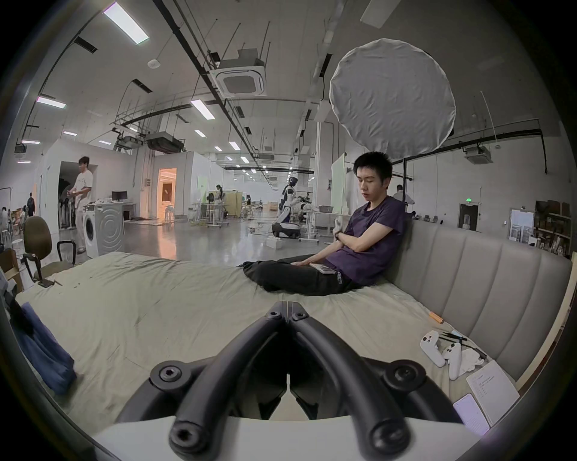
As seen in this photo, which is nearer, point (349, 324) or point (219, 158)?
point (349, 324)

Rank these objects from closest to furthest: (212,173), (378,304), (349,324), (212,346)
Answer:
(212,346), (349,324), (378,304), (212,173)

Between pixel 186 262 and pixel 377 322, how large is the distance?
1.059m

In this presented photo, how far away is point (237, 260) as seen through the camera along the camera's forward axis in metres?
2.609

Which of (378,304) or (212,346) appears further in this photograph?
(378,304)

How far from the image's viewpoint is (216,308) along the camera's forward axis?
54.9cm

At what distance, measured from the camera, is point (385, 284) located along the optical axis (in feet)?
2.566

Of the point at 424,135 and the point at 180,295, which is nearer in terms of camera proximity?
the point at 180,295

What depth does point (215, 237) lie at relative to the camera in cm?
388.3

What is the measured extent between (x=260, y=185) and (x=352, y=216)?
5.709m

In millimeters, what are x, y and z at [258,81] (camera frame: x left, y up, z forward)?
(584, 2880, 2424)

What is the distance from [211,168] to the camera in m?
6.161

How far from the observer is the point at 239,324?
0.483 m

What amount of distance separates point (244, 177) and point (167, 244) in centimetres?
416.7

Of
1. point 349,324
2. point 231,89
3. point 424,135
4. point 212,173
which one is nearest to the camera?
point 349,324

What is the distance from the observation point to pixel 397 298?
63.3cm

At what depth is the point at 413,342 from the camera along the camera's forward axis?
0.364 metres

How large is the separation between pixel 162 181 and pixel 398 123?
7.745 meters

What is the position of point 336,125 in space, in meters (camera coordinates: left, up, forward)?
(-1.627, 3.607, 4.952)

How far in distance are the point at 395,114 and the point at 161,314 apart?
154.2cm

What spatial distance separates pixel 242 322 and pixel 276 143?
273.35 inches

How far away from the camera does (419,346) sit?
1.127 ft

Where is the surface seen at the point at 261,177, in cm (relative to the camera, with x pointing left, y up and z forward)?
(107.1, 208.0, 643.2)
